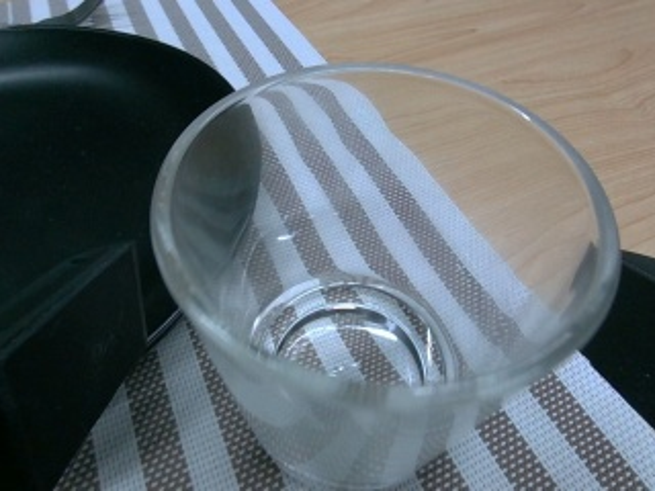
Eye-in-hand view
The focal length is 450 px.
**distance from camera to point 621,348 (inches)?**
3.1 in

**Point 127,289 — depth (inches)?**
3.1 in

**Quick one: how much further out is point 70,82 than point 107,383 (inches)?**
5.5 in

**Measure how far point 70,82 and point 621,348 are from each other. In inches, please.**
9.6 in

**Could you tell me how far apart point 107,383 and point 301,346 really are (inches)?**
3.1 in

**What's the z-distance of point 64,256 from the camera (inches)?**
6.1 in

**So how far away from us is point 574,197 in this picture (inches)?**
3.2 in

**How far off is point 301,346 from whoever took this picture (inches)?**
5.8 in

